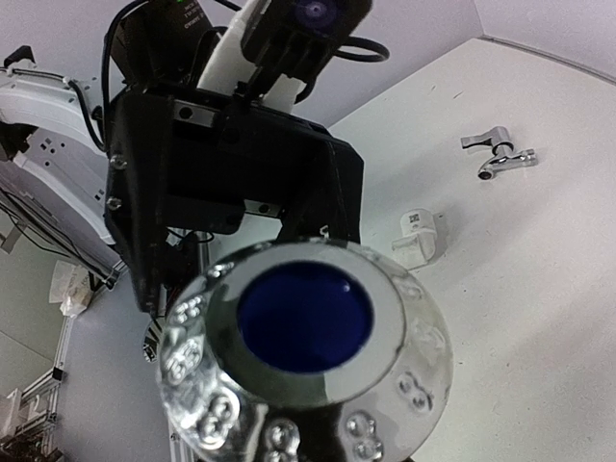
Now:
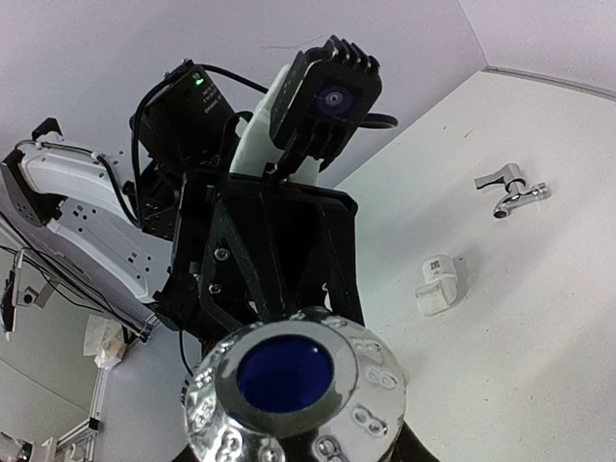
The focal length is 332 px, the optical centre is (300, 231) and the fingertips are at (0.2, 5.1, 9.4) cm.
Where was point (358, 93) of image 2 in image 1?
[343, 7]
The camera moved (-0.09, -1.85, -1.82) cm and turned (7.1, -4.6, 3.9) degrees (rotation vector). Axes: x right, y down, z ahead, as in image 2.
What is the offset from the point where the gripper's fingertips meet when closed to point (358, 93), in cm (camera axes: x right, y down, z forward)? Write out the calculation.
Match in image 1: (343, 7)
Lens distortion: too large to triangulate
Depth by eye ≈ 13.1 cm
Right of the camera ≈ 2.4 cm
Down from the camera ≈ -5.8 cm
From the fingertips = (right, down, depth) − fingertips = (2.4, -5.8, 13.1) − (0.2, 5.1, 9.4) = (2.2, -10.9, 3.7) cm
Is that point where the fingertips would close? no
